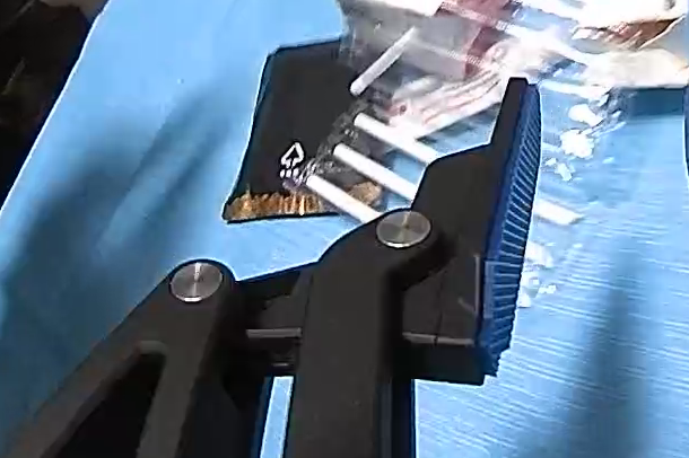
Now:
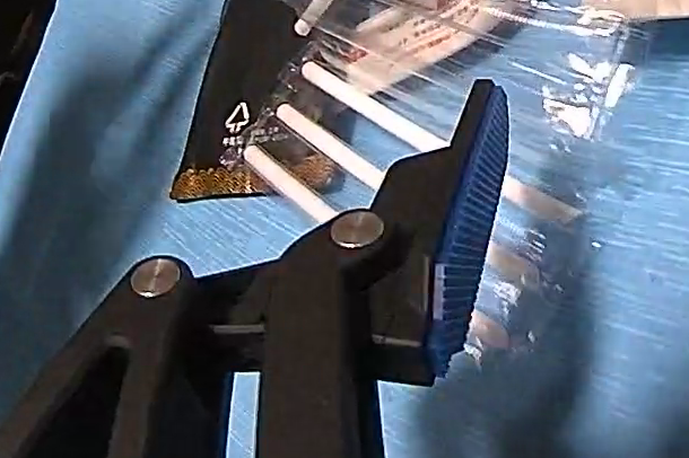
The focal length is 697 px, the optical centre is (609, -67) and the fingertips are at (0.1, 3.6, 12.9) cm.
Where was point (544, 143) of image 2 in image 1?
[557, 167]
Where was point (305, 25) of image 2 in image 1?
[361, 84]
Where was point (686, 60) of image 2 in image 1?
[652, 119]
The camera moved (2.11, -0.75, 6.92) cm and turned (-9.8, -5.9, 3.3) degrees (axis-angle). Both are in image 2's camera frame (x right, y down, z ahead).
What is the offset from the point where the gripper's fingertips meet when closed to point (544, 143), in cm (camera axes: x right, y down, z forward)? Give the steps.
In image 1: (557, 167)
Lens distortion: too large to triangulate
Estimated depth ≈ 14.8 cm
Right of the camera = (x - centre x) × depth / focal length = (544 - 609) × 14.8 / 697 = -1.4 cm
Down from the camera = (y - centre y) × depth / focal length = (143 - (-67)) × 14.8 / 697 = 4.5 cm
From the fingertips = (right, down, depth) - fingertips = (-1.4, 4.5, 14.8) - (0.1, 3.6, 12.9) = (-1.5, 0.9, 1.9) cm
Between the fingers? no
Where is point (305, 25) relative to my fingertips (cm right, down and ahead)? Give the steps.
In image 1: (361, 84)
Lens distortion: large, but it has little effect on this depth
With the camera's turn undone = (361, 84) rotated by (9.8, 5.9, -3.3) degrees = (449, -29)
Parallax in x = 449 - 305 = 144 px
Pixels from centre = 449 - 609 = -160 px
Depth = (focal length × move right - pixels from centre × move ahead) / parallax = (697 × 2.11 - (-160) × 6.92) / 144 = (1470.67 - (-1107.2)) / 144 = 2577.87 / 144 = 17.9 cm
Right of the camera ≈ -8.4 cm
Down from the camera ≈ 2.6 cm
From the fingertips = (right, down, depth) - fingertips = (-8.4, 2.6, 17.9) - (0.1, 3.6, 12.9) = (-8.5, -1.0, 5.0) cm
Between the fingers? no
